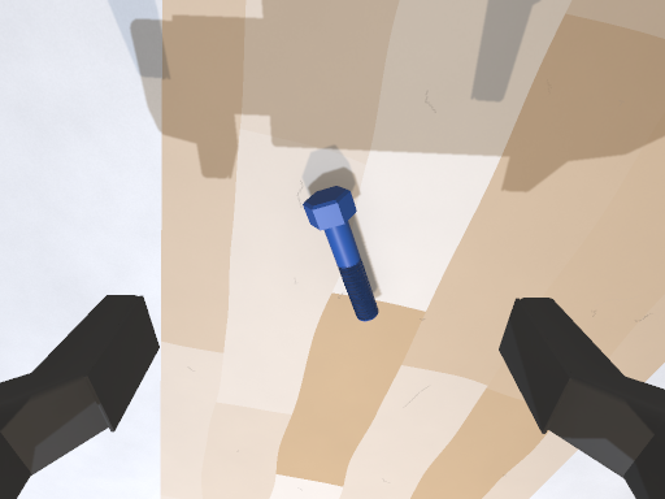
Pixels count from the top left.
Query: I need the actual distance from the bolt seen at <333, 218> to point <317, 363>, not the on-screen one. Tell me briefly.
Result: Close to 3.5 in.
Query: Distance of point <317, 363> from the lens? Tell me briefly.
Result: Somewhere near 7.2 in.
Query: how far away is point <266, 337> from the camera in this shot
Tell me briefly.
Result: 6.9 in or so.
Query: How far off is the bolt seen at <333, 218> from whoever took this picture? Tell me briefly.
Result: 5.0 in or so.
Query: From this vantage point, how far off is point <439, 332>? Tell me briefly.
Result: Close to 6.7 in.
